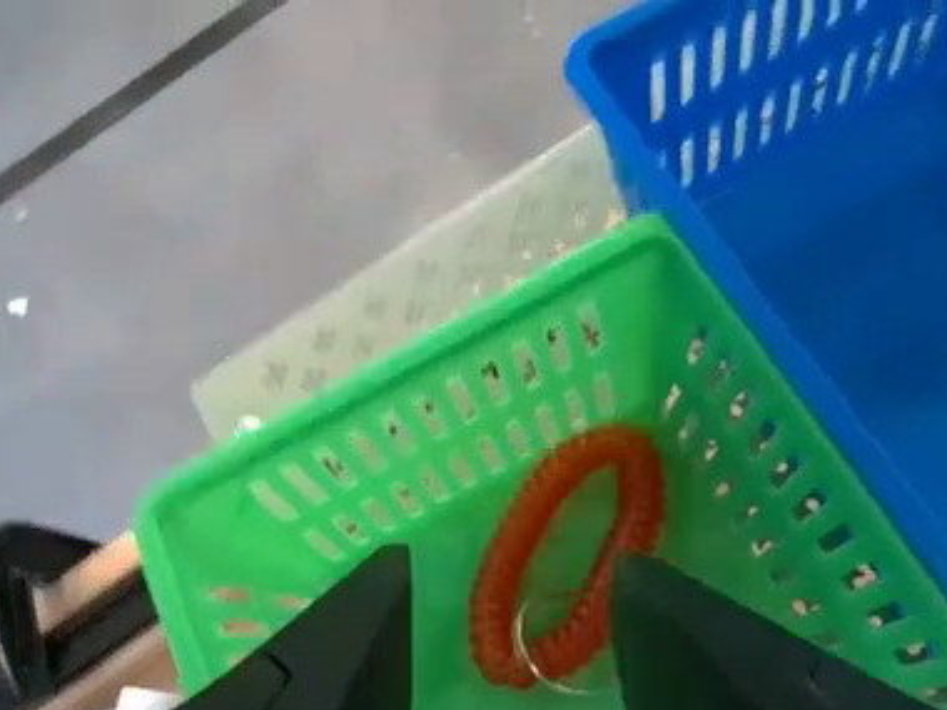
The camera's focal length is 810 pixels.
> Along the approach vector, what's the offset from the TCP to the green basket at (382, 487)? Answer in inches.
2.5 in
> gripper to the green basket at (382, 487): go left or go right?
left
